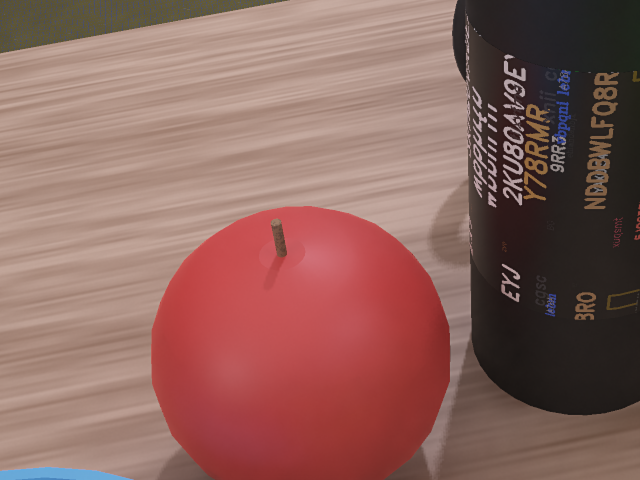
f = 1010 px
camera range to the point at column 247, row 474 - 23.9 centimeters
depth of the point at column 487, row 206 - 25.3 centimeters
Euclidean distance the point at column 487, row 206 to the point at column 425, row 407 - 5.3 centimeters
